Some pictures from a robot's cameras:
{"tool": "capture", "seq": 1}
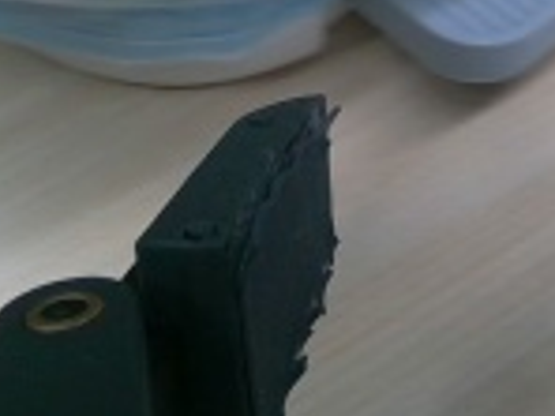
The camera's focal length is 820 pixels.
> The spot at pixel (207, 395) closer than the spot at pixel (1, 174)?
yes
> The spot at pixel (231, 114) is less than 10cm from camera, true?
no
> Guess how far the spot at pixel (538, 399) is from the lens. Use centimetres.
12.9
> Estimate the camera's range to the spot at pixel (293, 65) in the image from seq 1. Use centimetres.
16.2
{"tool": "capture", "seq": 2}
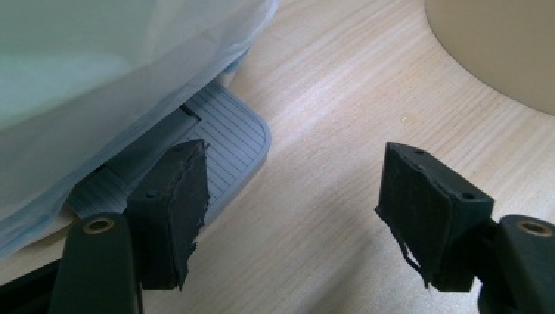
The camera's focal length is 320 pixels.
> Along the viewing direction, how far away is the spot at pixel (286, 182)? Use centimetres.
12.6
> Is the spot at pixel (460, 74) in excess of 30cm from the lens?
no
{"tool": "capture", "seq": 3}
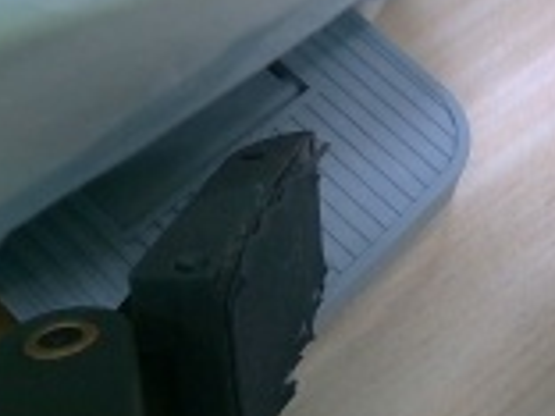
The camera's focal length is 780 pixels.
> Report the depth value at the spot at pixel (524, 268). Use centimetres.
12.7
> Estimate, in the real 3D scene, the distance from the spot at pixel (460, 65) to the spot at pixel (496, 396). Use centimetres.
6.5
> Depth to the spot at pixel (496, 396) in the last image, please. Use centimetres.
11.7
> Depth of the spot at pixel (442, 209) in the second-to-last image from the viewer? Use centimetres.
6.8
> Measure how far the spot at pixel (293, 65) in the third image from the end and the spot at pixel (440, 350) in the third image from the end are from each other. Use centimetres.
6.3
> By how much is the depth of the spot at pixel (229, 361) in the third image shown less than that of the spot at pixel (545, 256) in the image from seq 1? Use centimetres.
6.8
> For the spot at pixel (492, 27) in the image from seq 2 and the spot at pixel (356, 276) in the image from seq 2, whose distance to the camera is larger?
spot at pixel (492, 27) in the image from seq 2
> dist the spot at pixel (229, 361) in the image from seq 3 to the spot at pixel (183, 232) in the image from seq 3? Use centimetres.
1.4
